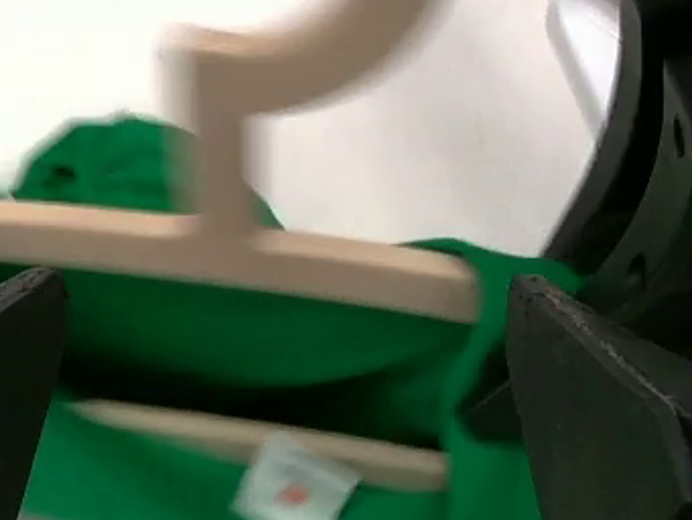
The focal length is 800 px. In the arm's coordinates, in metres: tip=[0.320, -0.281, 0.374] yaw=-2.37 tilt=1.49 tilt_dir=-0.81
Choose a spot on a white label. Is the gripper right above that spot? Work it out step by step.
White label: at (295, 492)
Where the gripper would land: (233, 454)
Gap right in the image ≈ 0.019 m
Gap up in the image ≈ -0.009 m
Image right, in the arm's axes = (cos(yaw), sin(yaw)) = (cos(-2.37), sin(-2.37)) = (-0.717, -0.697)
Image up, in the arm's axes = (-sin(yaw), cos(yaw)) = (0.697, -0.717)
Move = gap right × image right + gap up × image up = 0.019 × (-0.717, -0.697) + (-0.009) × (0.697, -0.717) = (-0.020, -0.007) m
New position = tip + move = (0.320, -0.281) + (-0.020, -0.007) = (0.300, -0.288) m
Distance to move = √((-0.020)² + (-0.007)²) = 0.021 m
Lined up (within 0.02 m)? 0.021 ≥ 0.02, so no
